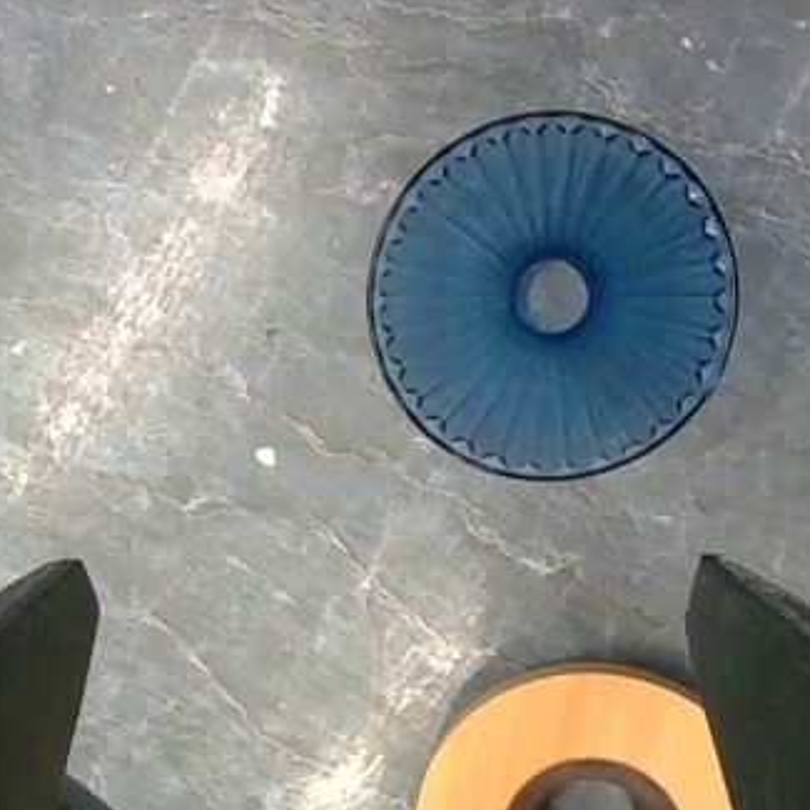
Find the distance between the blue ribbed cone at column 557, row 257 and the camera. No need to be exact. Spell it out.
thirty-five centimetres
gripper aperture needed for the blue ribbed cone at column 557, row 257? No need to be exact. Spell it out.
nine centimetres
